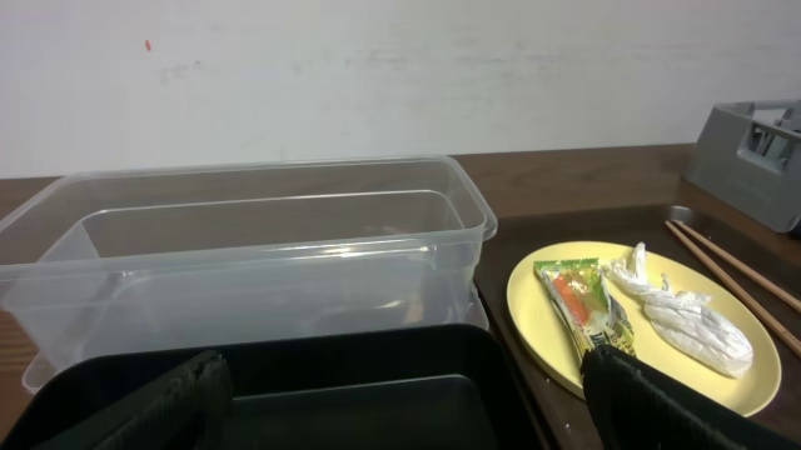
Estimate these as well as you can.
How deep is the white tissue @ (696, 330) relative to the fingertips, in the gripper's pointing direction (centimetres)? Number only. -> 15.5
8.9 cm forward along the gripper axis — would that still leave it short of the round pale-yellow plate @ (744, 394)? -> Yes
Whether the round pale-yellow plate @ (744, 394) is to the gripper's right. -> Yes
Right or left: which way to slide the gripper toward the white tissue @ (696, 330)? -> right
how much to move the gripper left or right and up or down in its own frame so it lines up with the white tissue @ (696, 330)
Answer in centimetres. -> right 21.0 and down 12.2
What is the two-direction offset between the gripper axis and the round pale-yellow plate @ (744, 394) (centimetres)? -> right 22.3 and down 14.3
